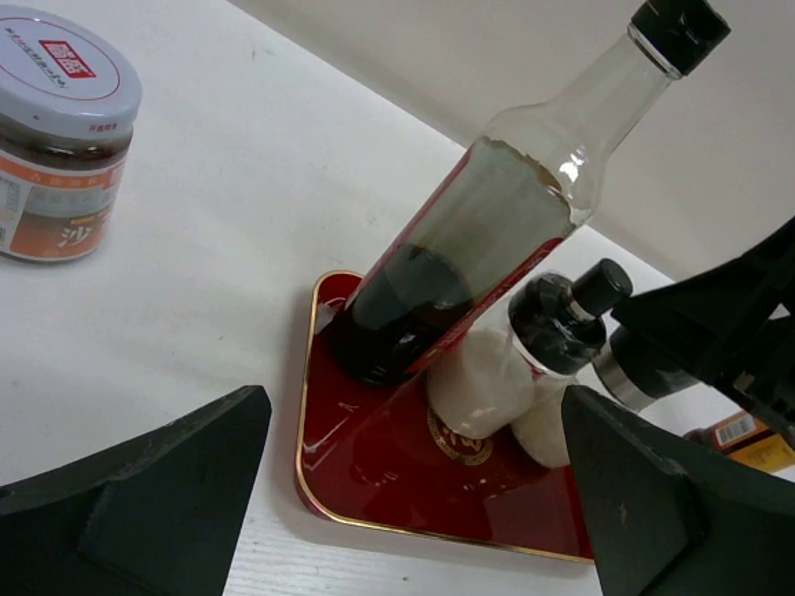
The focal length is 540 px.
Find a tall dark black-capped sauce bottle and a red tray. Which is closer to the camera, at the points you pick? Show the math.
Tall dark black-capped sauce bottle: pixel (524, 186), depth ≈ 22.9 cm
Red tray: pixel (380, 464), depth ≈ 30.8 cm
Comparison: 22.9 < 30.8
Answer: tall dark black-capped sauce bottle
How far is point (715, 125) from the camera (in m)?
0.623
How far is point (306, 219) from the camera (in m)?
0.391
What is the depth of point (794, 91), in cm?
58.8
